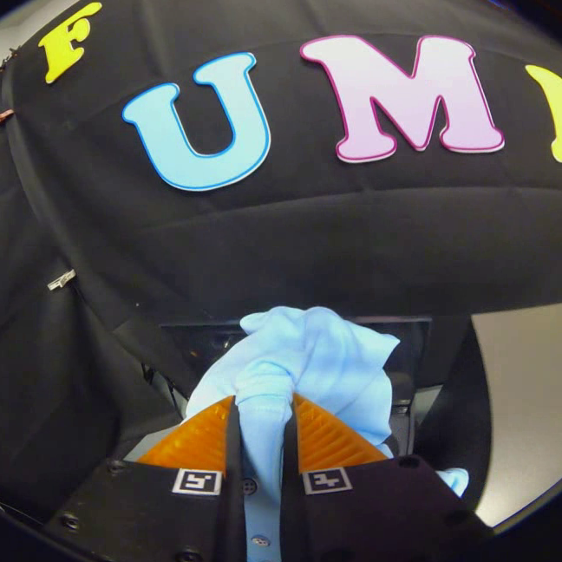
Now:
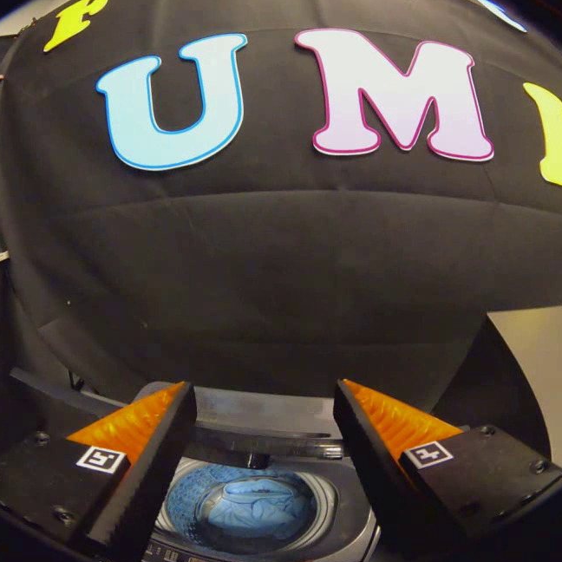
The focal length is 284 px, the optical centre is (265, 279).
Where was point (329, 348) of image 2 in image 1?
hidden
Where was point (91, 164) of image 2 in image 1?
[139, 188]
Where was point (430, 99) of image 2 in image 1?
[438, 98]
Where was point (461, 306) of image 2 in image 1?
[489, 282]
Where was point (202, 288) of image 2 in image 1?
[260, 283]
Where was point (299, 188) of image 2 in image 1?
[331, 194]
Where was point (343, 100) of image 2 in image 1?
[357, 110]
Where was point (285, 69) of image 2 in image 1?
[298, 85]
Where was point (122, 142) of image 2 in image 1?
[165, 168]
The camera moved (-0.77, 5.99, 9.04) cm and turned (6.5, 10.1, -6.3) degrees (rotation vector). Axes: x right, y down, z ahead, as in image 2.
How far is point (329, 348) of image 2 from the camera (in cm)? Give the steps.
In image 1: hidden, so can't triangulate
Depth by eye ≈ 61.1 cm
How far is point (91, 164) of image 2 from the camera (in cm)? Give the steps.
In image 1: (139, 188)
Lens distortion: too large to triangulate
Depth by eye ≈ 46.2 cm
